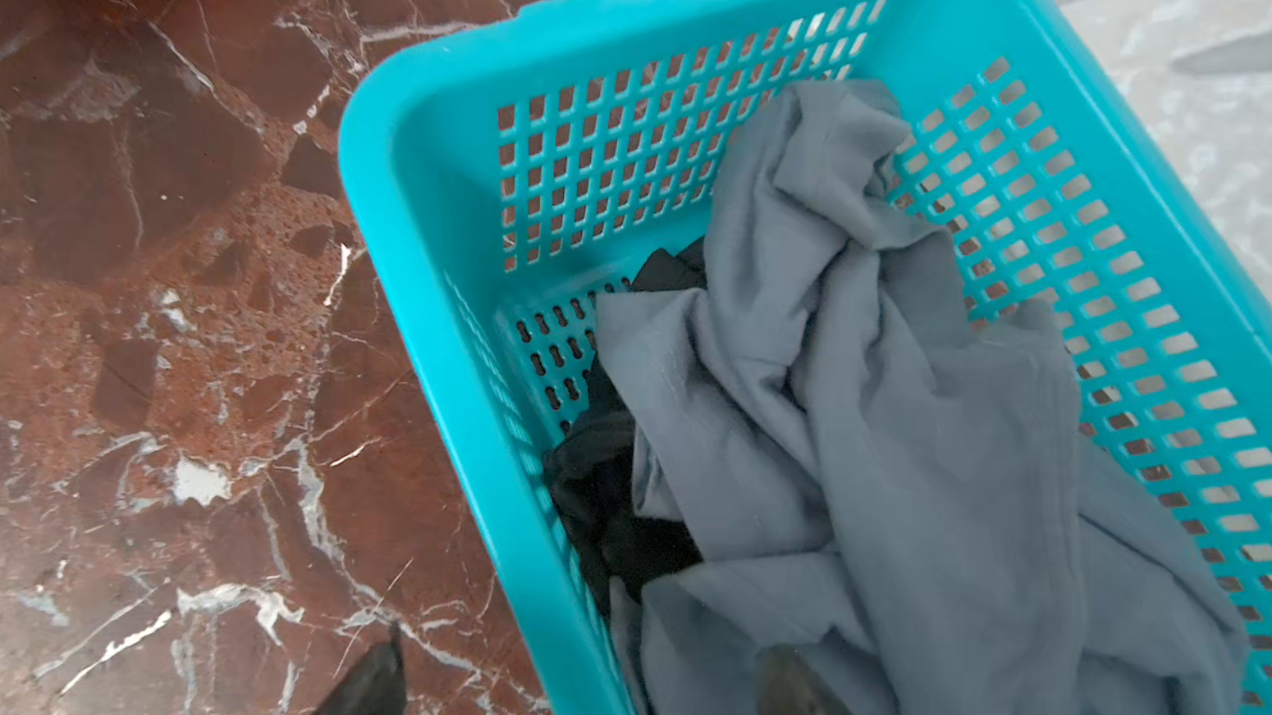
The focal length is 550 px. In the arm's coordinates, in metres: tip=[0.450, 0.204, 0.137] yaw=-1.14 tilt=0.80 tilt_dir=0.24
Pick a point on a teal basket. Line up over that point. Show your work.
Teal basket: pixel (532, 142)
Going straight down, the gripper lands at: (545, 643)
Offset right in the picture ≈ -0.002 m
Offset up in the picture ≈ 0.143 m
Picture right, in the arm's axes = (cos(yaw), sin(yaw)) = (cos(-1.14), sin(-1.14)) = (0.418, -0.909)
Picture up, in the arm's axes = (-sin(yaw), cos(yaw)) = (0.909, 0.418)
Move = offset right × picture right + offset up × picture up = -0.002 × (0.418, -0.909) + 0.143 × (0.909, 0.418) = (0.129, 0.062) m
Target = tip + move = (0.450, 0.204) + (0.129, 0.062) = (0.579, 0.266) m
Distance to move = √(0.129² + 0.062²) = 0.143 m
Lined up before moving (within 0.02 m)? 0.143 ≥ 0.02, so no
